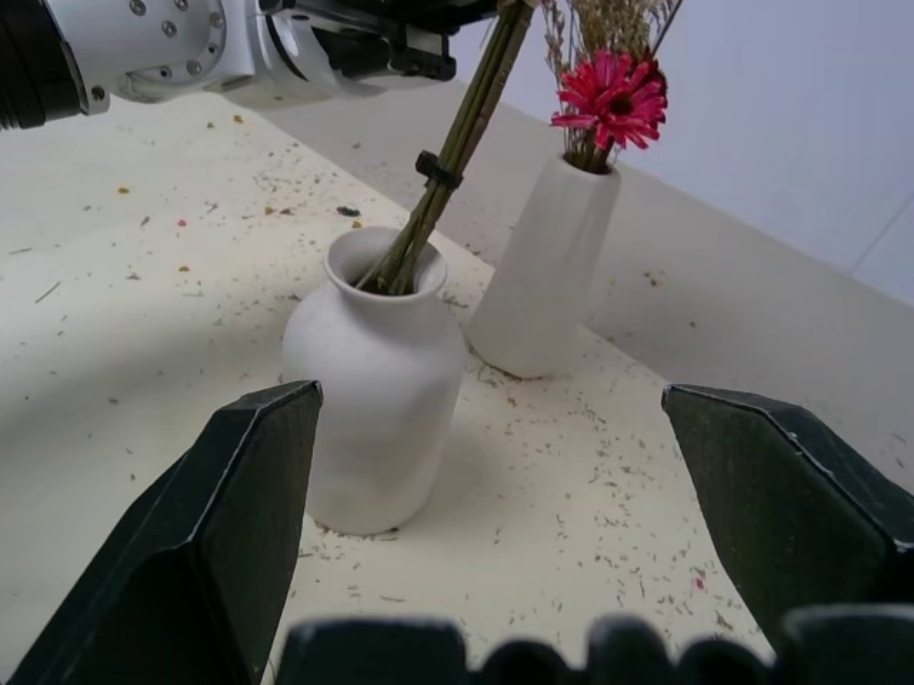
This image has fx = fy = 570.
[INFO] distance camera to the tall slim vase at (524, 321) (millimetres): 365
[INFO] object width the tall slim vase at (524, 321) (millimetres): 60
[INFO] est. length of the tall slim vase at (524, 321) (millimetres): 140
